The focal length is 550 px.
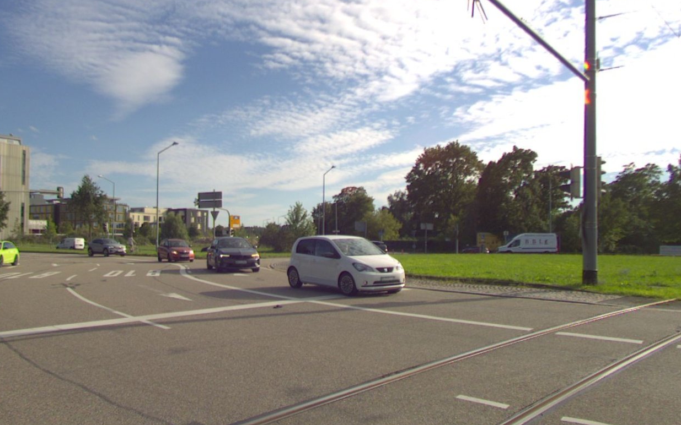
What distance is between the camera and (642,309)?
37.9 ft

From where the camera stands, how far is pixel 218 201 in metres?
40.4

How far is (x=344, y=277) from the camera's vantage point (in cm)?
1361

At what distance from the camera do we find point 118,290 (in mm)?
14581

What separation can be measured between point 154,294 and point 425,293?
691 cm

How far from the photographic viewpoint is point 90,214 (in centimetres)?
7301

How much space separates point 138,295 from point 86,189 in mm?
66561

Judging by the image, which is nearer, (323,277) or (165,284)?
(323,277)

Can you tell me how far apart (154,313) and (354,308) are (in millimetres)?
3973

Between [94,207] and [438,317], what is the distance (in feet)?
245

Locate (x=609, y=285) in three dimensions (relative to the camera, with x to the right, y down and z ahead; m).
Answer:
(6.71, 1.81, 15.07)

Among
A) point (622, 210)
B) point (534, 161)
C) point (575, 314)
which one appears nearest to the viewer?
point (575, 314)

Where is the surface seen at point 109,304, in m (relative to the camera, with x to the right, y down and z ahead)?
(-5.03, 1.95, 11.36)

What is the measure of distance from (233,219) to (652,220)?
4865cm

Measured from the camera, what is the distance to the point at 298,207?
74.2m

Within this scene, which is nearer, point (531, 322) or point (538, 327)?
point (538, 327)

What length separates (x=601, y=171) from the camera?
15.7m

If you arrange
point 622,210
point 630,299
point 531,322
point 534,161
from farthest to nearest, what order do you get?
point 534,161 → point 622,210 → point 630,299 → point 531,322

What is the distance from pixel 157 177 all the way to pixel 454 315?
1771 inches

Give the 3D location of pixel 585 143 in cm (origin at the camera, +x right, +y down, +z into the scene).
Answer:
(628, -172, 1551)

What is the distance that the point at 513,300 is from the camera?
12804 millimetres

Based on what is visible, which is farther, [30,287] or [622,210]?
[622,210]

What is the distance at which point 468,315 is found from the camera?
33.8 feet
